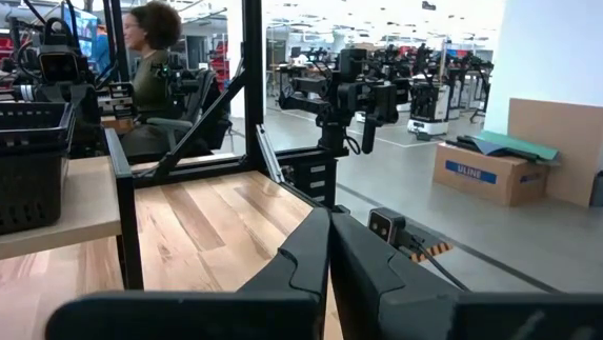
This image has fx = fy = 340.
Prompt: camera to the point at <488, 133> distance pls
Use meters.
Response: 3.200

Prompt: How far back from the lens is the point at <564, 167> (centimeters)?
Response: 278.4

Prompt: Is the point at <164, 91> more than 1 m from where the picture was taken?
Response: Yes.

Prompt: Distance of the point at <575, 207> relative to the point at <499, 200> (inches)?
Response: 25.5

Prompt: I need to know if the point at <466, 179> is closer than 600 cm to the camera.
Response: Yes.

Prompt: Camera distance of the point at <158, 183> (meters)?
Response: 0.717

